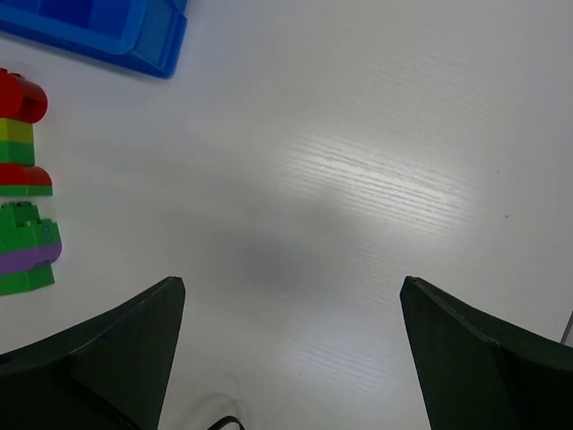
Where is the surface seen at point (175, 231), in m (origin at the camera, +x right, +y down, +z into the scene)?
(-0.101, 0.015, 0.367)

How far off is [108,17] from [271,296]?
0.286 metres

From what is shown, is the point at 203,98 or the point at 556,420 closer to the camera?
the point at 556,420

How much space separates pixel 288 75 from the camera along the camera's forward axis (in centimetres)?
34.9

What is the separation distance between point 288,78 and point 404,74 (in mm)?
99

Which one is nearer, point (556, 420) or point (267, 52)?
point (556, 420)

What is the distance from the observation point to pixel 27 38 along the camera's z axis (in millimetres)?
366

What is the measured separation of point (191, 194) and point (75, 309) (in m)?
0.160

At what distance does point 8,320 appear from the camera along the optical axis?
39.0cm

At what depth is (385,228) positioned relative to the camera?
1.140ft

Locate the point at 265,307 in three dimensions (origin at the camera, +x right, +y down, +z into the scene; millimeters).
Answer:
(-19, 85, 363)

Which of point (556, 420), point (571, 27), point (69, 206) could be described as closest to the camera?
point (556, 420)

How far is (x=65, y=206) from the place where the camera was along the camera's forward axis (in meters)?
0.377

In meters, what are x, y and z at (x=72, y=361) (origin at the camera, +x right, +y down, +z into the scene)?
(-0.041, 0.028, 0.076)

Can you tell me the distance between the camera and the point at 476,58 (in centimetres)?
33.2

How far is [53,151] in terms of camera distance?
14.77 inches

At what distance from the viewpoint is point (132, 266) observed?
0.374 m

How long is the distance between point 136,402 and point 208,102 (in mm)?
295

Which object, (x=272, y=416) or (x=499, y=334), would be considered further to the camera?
(x=272, y=416)

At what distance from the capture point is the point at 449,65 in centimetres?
33.4

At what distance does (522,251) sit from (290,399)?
0.247 meters

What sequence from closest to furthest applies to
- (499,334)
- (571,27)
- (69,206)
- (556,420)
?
(556,420), (499,334), (571,27), (69,206)

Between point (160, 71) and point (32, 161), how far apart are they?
15.0cm
